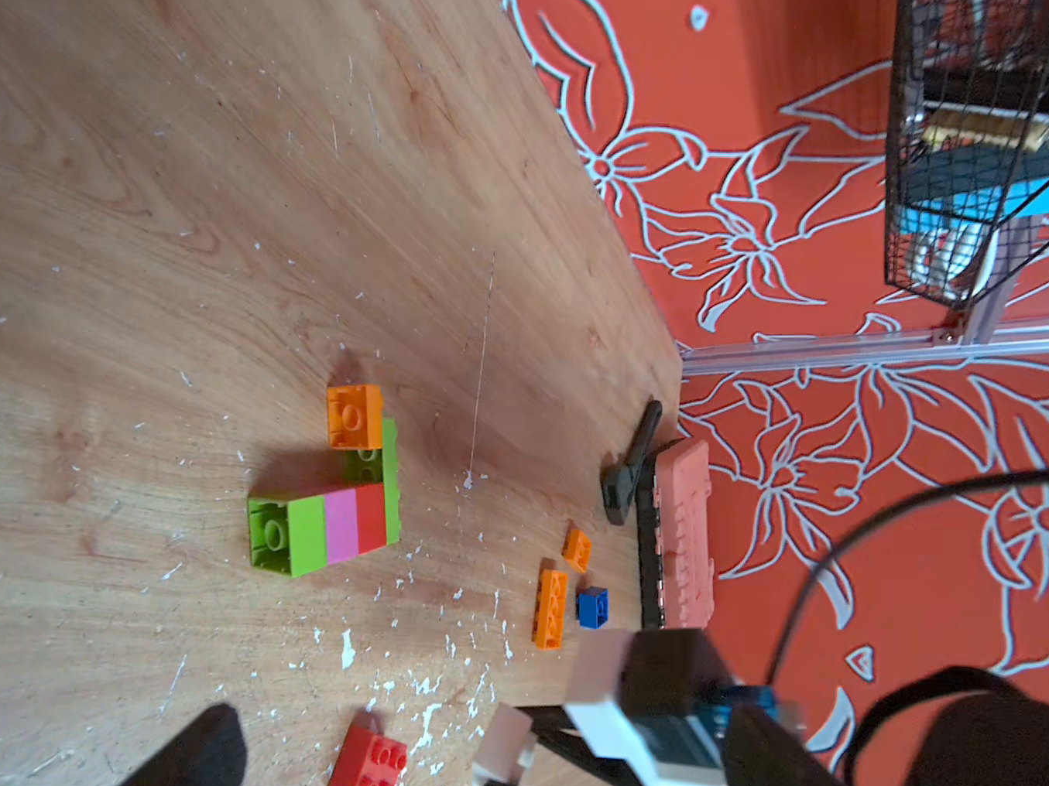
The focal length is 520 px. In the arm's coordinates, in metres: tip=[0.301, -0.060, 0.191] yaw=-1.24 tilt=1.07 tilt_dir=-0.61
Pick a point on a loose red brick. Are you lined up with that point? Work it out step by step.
Loose red brick: at (370, 767)
Going straight down, the gripper lands at: (88, 602)
Offset right in the image ≈ 0.127 m
Offset up in the image ≈ -0.103 m
Image right, in the arm's axes = (cos(yaw), sin(yaw)) = (cos(-1.24), sin(-1.24)) = (0.325, -0.946)
Image up, in the arm's axes = (-sin(yaw), cos(yaw)) = (0.946, 0.325)
Move = offset right · image right + offset up · image up = 0.127 · (0.325, -0.946) + (-0.103) · (0.946, 0.325) = (-0.056, -0.154) m
Target = tip + move = (0.301, -0.060) + (-0.056, -0.154) = (0.245, -0.214) m
Length of the move = √((-0.056)² + (-0.154)²) = 0.164 m
Lined up (within 0.02 m)? 0.164 ≥ 0.02, so no
